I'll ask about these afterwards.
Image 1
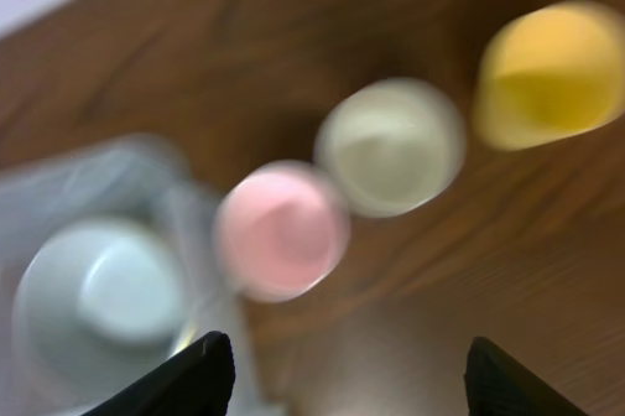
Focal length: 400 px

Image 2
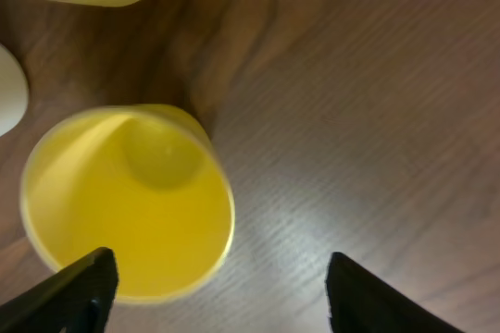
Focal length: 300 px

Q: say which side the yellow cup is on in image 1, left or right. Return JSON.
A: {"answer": "right"}
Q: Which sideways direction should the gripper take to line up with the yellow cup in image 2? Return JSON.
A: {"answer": "left"}
